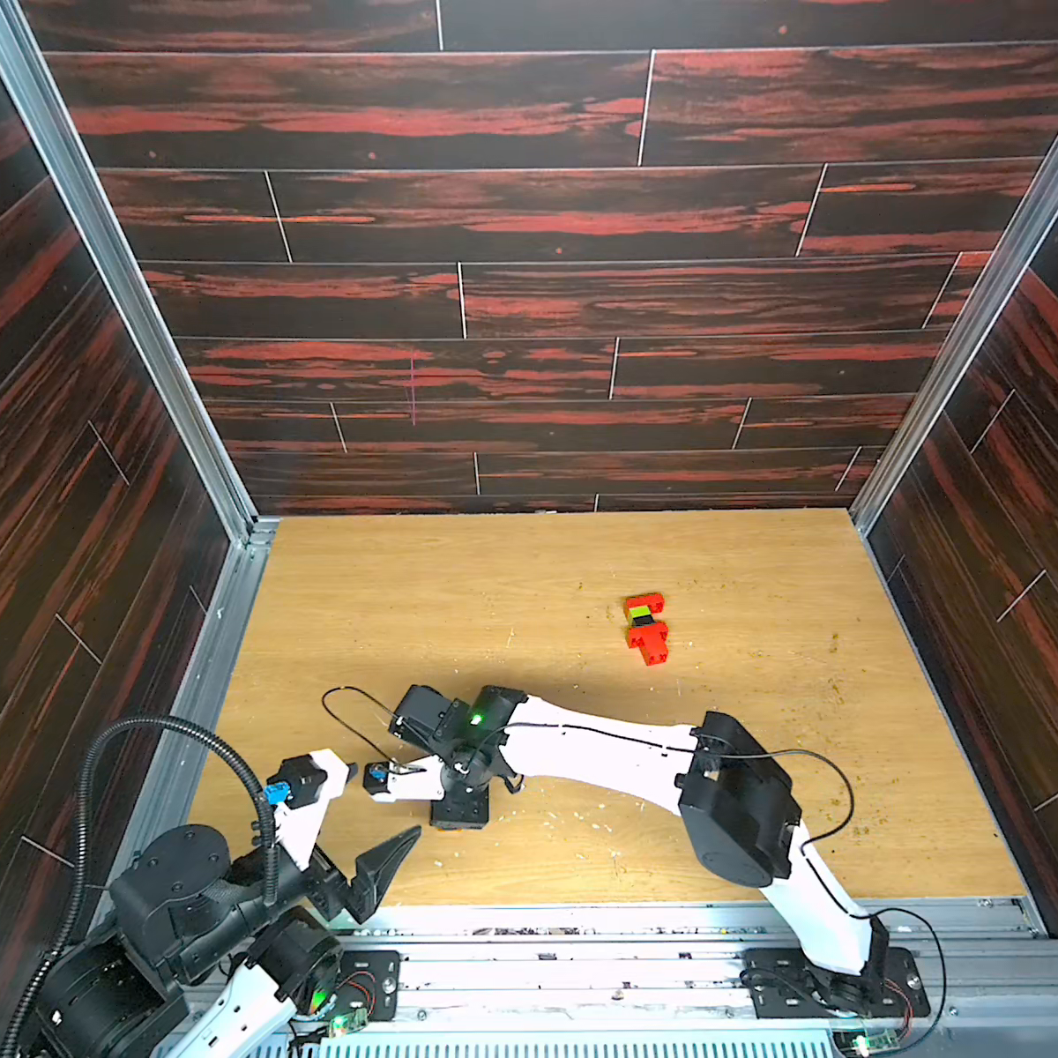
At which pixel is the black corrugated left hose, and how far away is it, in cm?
(209, 744), 47.7 cm
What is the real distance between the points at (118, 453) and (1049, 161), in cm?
124.5
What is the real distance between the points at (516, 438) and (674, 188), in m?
0.437
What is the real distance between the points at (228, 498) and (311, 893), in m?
0.840
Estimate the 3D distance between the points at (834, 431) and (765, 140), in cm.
49.6
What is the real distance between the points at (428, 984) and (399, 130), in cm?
99.6
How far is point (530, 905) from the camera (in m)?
0.825
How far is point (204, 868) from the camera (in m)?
0.446
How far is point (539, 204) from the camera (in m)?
0.805
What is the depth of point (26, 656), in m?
0.732
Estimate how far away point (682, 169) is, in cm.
77.8
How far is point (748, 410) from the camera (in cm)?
106.4
